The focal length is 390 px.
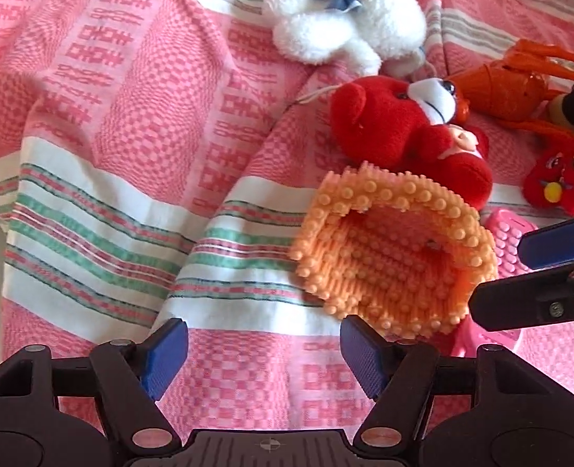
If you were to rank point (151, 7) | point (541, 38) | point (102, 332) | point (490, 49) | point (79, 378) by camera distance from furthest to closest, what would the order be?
point (541, 38) > point (490, 49) > point (151, 7) > point (102, 332) > point (79, 378)

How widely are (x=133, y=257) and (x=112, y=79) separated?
10.5 centimetres

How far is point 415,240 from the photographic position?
186 millimetres

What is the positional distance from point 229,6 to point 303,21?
2.88 inches

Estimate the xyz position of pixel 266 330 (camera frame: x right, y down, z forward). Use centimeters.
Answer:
(-1.0, 4.6, 18.2)

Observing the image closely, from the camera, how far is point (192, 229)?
0.20m

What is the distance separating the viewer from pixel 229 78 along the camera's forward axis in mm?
232

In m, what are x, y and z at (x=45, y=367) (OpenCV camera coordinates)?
(-0.059, 0.033, 0.079)

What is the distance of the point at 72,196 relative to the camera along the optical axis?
0.557 feet

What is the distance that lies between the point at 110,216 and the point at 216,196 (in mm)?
60

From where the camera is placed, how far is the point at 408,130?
0.19 metres

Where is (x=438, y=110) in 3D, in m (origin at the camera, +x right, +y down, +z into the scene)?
(0.084, -0.067, 0.197)

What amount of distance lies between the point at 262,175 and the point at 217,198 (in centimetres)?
2.8

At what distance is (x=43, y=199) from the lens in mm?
162

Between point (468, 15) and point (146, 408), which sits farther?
point (468, 15)

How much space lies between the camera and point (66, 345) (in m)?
0.15

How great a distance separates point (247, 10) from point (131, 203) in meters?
0.19

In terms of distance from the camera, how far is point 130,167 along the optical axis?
185 mm

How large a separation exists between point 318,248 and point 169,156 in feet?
0.32

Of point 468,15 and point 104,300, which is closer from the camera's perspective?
point 104,300

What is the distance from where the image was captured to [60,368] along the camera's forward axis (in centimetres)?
8.1

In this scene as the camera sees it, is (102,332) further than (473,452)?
Yes

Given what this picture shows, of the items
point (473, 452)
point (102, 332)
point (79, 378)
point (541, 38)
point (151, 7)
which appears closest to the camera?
point (473, 452)
